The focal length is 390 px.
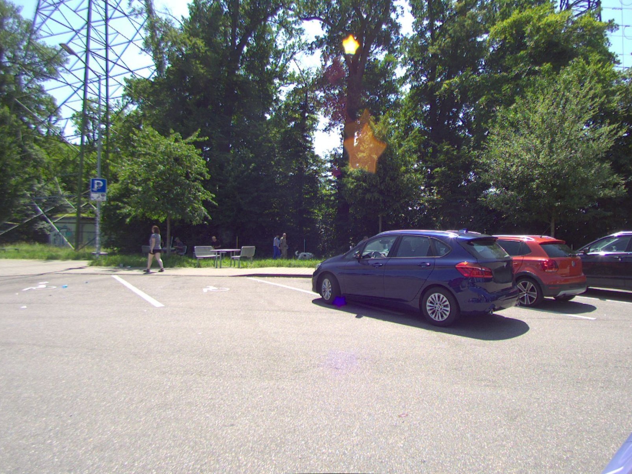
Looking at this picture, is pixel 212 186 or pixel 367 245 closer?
pixel 367 245

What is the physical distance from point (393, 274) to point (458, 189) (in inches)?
762

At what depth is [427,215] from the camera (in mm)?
25074

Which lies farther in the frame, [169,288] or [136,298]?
[169,288]

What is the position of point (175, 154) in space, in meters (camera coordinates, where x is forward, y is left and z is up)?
(18.39, 6.46, 3.67)

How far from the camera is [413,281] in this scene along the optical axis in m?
6.71

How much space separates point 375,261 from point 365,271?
0.94ft

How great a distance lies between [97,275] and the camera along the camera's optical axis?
44.5ft

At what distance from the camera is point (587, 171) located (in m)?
15.0

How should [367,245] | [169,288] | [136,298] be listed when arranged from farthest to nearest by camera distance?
1. [169,288]
2. [136,298]
3. [367,245]

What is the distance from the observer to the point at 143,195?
17639 millimetres

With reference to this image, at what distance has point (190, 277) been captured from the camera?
13235 millimetres

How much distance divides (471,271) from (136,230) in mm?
30190

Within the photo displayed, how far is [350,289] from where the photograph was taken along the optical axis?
784 cm

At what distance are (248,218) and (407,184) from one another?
12918 mm

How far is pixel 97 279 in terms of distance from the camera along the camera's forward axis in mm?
12449

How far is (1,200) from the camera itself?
2946 cm

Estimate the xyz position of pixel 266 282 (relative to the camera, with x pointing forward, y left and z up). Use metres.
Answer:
(11.74, 1.45, -1.29)

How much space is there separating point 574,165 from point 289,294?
13853 millimetres

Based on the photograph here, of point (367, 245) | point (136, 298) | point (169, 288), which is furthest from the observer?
point (169, 288)

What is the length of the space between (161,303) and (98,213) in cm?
2665

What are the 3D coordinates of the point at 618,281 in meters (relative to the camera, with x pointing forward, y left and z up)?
(9.01, -7.22, -1.03)

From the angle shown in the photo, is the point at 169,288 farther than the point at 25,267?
No
